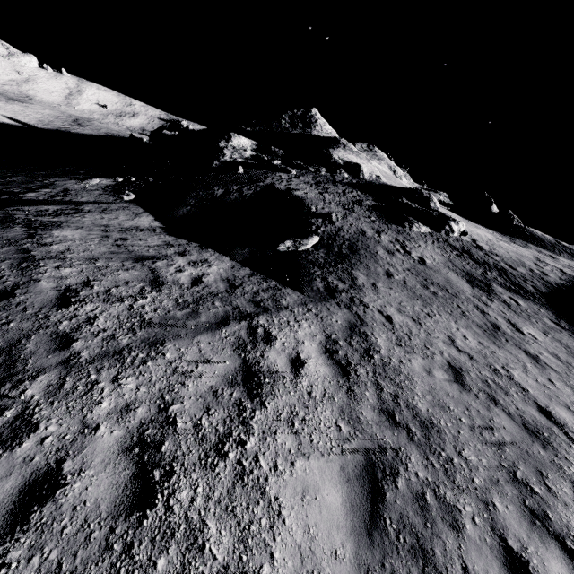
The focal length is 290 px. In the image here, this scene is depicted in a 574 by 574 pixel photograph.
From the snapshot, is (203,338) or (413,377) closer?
(203,338)

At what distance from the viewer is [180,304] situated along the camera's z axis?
273 inches

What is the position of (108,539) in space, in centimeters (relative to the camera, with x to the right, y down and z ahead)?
(-181, 256, 291)

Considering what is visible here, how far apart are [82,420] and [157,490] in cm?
138

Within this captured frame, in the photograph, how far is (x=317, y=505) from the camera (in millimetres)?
3797

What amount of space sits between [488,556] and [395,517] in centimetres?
120

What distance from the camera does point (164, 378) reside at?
468cm

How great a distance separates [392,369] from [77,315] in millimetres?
6622

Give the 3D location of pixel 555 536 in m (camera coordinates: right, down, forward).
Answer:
(3.86, 3.59, 4.12)

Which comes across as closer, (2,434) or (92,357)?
(2,434)

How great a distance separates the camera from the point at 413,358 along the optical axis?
7.15 metres

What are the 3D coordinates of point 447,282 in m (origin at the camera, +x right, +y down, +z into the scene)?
(7.46, -0.23, 13.37)

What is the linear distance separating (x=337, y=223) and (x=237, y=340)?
1324 centimetres

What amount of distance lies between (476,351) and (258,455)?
24.1 feet

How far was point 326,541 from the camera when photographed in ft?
11.4

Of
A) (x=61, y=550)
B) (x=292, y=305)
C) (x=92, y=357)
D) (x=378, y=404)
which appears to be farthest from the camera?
(x=292, y=305)

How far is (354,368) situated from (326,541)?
3312 millimetres

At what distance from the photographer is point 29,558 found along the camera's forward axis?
2672 millimetres

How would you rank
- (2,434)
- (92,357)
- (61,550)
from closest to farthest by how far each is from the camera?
(61,550), (2,434), (92,357)

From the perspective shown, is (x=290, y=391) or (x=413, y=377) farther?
(x=413, y=377)

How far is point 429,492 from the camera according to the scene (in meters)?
4.30

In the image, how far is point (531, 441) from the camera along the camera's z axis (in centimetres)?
558

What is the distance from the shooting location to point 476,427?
5.60 m
